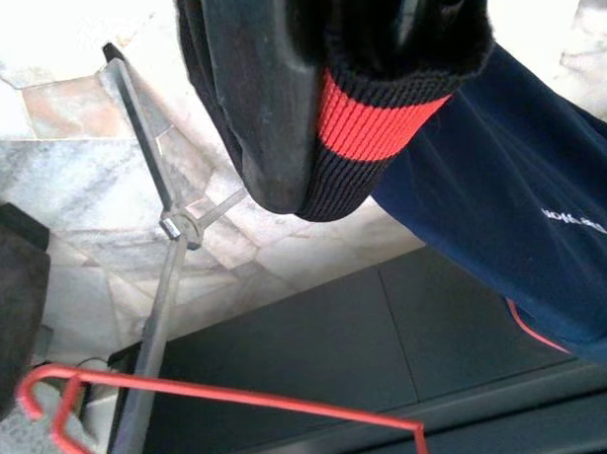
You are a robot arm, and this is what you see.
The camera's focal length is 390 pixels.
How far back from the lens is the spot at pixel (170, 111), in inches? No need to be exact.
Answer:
32
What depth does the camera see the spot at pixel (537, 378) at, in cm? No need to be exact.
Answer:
64
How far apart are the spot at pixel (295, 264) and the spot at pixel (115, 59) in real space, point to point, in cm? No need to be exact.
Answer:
74
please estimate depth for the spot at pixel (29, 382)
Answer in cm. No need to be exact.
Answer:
31
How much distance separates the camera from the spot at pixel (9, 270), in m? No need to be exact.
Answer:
0.85
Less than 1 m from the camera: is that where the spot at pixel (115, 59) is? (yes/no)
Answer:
Yes
